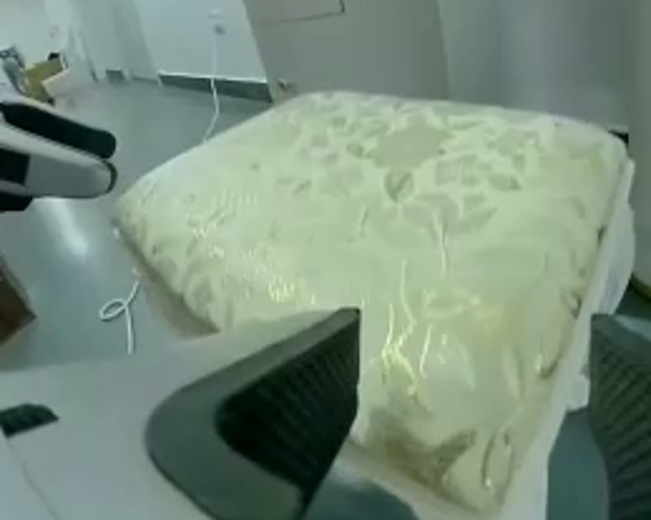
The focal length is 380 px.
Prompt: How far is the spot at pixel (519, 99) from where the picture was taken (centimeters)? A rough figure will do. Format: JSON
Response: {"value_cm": 86}

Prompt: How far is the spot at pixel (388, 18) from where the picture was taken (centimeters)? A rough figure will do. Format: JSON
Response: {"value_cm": 57}

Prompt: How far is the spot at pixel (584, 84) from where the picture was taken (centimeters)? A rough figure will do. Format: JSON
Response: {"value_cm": 70}

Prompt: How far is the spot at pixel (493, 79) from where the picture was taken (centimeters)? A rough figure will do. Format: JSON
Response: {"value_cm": 87}

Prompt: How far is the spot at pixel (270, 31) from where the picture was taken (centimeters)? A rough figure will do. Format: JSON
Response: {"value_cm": 64}

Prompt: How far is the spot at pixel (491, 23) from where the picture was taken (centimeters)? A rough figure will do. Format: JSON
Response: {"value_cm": 76}

